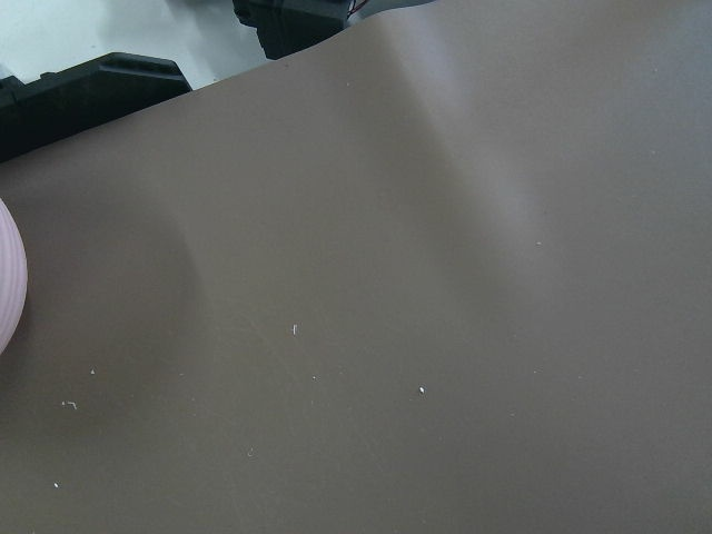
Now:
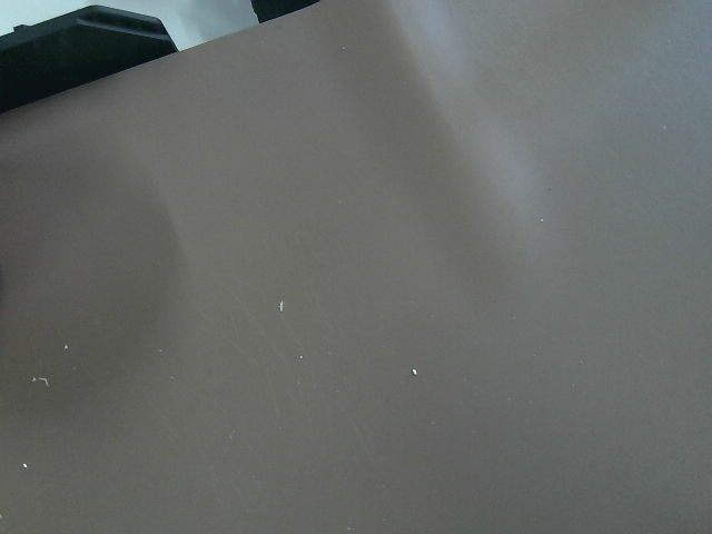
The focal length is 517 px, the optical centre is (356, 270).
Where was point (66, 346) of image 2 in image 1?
[92, 371]
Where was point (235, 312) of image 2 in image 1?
[251, 336]
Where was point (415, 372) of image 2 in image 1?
[422, 390]
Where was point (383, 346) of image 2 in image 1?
[391, 366]
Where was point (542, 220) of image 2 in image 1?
[539, 243]
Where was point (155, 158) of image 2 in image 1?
[172, 192]
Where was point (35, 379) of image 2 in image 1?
[63, 404]
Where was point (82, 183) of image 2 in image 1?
[105, 216]
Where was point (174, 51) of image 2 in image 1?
[188, 91]
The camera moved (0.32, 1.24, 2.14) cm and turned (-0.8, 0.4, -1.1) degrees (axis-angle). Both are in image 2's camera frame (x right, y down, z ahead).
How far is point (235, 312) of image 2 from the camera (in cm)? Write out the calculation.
In image 1: (251, 336)
Lens distortion: small
Corrected for the turn = (251, 336) rotated by (0.8, -0.4, 1.1) degrees = (246, 327)
Shift in y = 327 - 312 = 15 px
Pixels from centre = 327 - 270 = 57 px
Depth = (focal length * move down - pixels from centre * move ahead) / shift = (517 * 1.24 - 57 * 2.14) / 15 = (641.08 - 121.98) / 15 = 519.1 / 15 = 34.6 cm
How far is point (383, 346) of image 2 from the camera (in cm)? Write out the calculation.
In image 1: (391, 366)
Lens distortion: small
Corrected for the turn = (391, 366) rotated by (0.8, -0.4, 1.1) degrees = (386, 359)
Shift in y = 359 - 346 = 13 px
Pixels from centre = 359 - 270 = 89 px
Depth = (focal length * move down - pixels from centre * move ahead) / shift = (517 * 1.24 - 89 * 2.14) / 13 = (641.08 - 190.46) / 13 = 450.62 / 13 = 34.7 cm
